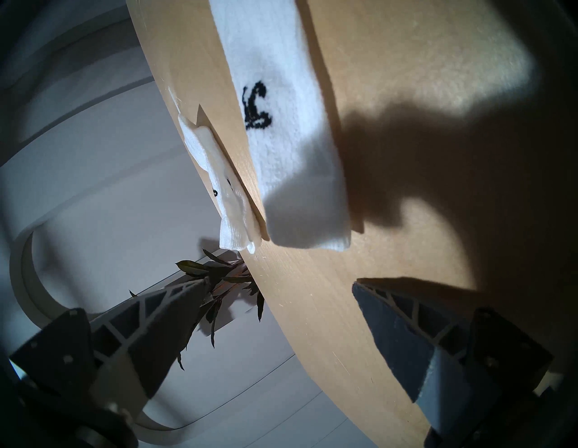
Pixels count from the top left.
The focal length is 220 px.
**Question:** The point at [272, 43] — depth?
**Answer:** 7.8 cm

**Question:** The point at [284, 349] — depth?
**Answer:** 200.4 cm

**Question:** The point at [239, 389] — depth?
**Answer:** 183.7 cm

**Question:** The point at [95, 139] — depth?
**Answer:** 119.2 cm

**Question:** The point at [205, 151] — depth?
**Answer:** 20.1 cm

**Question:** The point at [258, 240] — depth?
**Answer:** 22.2 cm

